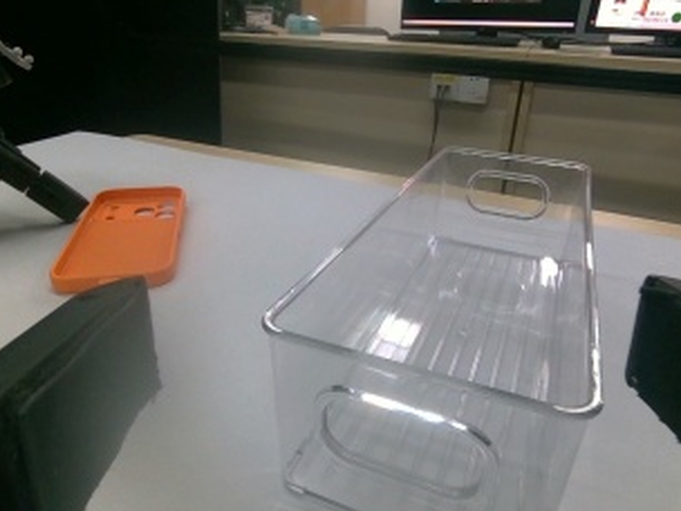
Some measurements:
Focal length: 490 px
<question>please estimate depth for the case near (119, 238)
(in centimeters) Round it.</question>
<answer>37 centimeters.</answer>
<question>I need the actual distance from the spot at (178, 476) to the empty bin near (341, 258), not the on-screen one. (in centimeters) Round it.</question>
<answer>11 centimeters.</answer>
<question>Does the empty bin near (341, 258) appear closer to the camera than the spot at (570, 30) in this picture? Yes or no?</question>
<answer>Yes.</answer>
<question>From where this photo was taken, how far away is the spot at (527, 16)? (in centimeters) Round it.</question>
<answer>161 centimeters.</answer>
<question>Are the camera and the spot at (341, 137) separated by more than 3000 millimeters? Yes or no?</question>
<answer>No.</answer>
